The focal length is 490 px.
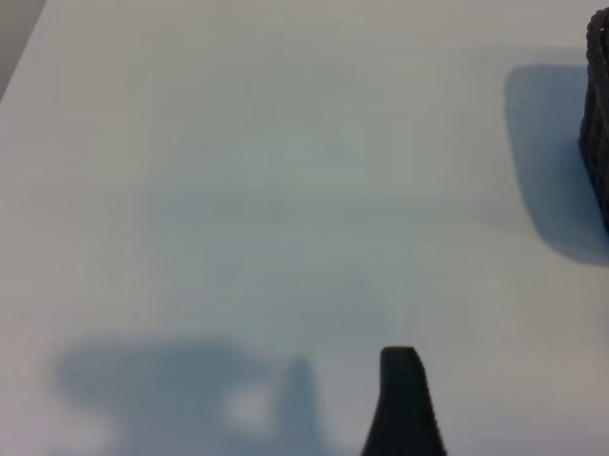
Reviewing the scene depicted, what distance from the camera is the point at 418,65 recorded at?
0.428 meters

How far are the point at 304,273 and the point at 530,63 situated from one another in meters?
0.283

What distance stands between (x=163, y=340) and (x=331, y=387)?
0.343 ft

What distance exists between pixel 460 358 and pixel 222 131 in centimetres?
23.7

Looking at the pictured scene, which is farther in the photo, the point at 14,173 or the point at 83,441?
the point at 14,173

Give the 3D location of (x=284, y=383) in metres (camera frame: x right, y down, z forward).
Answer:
(-0.015, 0.098, 0.287)

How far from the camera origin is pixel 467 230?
34.3 cm

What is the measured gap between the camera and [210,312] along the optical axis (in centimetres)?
30.8

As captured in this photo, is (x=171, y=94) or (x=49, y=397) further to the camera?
(x=171, y=94)

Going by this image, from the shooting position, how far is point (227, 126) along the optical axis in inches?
15.23

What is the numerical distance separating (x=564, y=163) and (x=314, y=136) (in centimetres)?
19.2

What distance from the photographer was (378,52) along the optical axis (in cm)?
43.5

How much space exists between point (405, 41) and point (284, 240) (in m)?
0.230

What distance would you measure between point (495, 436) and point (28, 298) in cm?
28.9

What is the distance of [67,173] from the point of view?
0.360m

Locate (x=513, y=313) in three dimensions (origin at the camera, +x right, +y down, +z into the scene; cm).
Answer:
(12.8, 6.2, 31.3)

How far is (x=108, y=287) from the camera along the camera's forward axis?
0.314 metres

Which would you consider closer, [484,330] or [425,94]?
[484,330]

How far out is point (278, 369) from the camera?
29.1cm

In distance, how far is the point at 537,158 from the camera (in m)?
0.378

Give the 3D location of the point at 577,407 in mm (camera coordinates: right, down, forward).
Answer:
(153, 110, 284)
